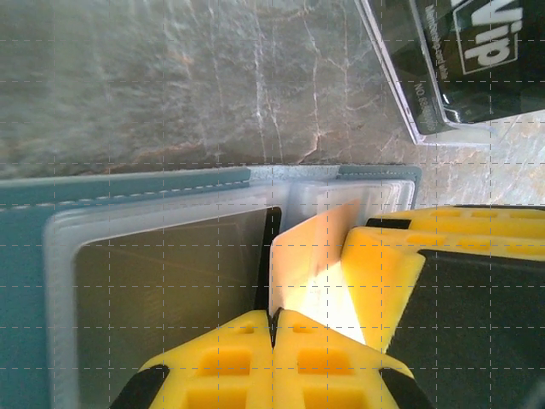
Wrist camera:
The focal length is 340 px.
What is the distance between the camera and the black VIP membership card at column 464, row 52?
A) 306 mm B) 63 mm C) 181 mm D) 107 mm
D
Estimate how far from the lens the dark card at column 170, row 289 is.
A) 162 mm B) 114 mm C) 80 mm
C
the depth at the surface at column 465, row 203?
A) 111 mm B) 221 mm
B
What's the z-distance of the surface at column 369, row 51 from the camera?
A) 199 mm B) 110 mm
B
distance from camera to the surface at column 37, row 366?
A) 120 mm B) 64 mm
B
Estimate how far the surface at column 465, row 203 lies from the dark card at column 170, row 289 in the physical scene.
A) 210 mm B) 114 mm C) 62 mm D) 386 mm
A
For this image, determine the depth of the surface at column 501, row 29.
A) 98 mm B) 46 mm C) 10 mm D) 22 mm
A
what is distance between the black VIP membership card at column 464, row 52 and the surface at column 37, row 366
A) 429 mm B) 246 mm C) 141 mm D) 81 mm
C
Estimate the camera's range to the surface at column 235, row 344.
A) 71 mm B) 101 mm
A
